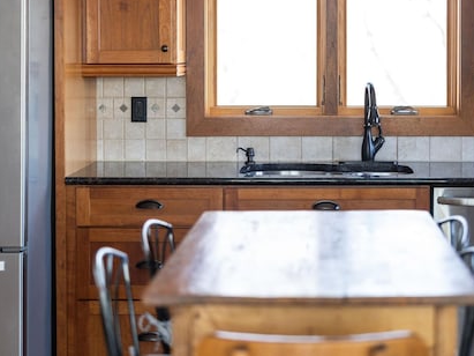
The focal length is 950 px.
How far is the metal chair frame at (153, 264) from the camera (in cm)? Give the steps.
Edges: (165, 220), (163, 351)
True size ≈ 37.1 cm
Apparent size = √((165 − 163)² + (351 − 220)²) = 131 px
Distance from the camera = focal length × true size ÷ apparent size = 950 × 37.1 ÷ 131 = 269.0 cm
